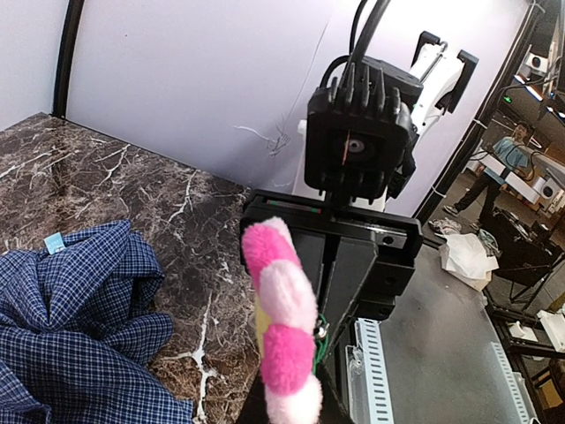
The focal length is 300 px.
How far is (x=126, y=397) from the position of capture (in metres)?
0.198

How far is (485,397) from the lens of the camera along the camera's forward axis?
385 millimetres

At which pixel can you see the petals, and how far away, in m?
[284,327], 0.067 m

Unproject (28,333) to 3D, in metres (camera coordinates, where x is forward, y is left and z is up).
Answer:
(0.167, 0.195, -0.096)

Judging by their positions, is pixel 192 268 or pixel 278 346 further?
pixel 192 268

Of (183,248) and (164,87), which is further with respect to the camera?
(164,87)

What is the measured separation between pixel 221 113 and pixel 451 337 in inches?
26.78

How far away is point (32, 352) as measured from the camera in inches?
6.25

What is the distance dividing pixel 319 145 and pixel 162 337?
0.267 metres

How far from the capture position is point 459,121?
60.4 centimetres

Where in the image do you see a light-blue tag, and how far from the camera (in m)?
[55, 242], 0.251 m

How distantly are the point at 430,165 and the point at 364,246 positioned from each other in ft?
2.088

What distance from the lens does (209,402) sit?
0.275 meters

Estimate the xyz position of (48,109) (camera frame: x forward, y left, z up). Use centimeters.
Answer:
(62.0, 61.4, 27.2)

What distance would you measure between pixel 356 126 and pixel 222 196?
0.522 m

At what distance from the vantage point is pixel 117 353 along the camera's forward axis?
0.214 metres

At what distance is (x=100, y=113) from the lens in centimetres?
66.8

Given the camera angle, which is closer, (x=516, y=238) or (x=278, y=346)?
(x=278, y=346)

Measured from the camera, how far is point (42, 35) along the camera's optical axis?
47.1 cm
